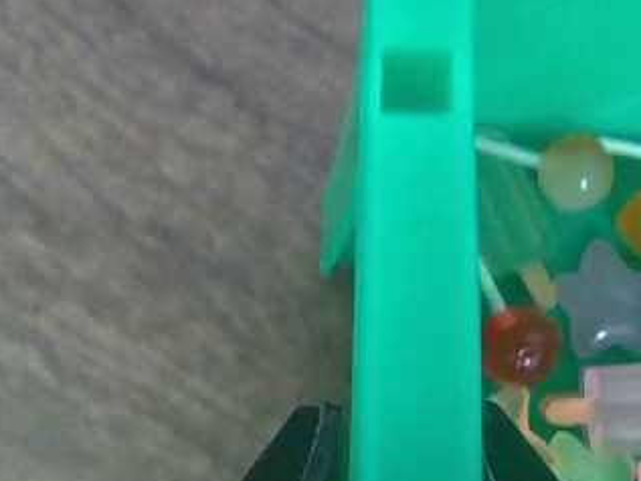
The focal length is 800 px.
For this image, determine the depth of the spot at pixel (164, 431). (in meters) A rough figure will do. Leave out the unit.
0.14
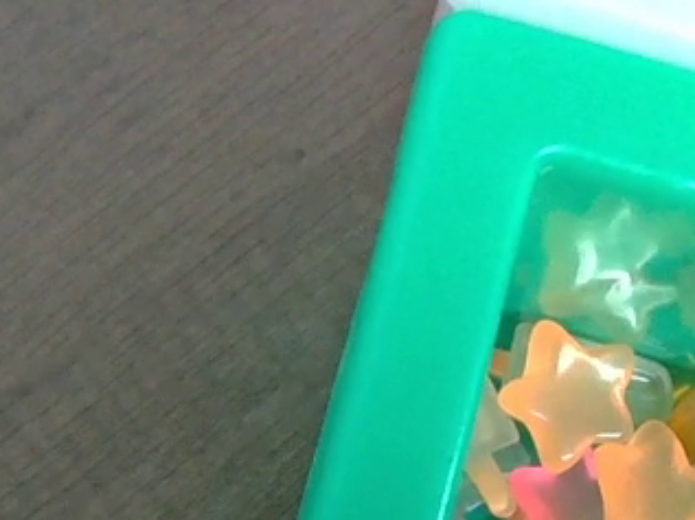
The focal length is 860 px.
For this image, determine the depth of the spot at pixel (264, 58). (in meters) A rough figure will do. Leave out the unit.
0.15
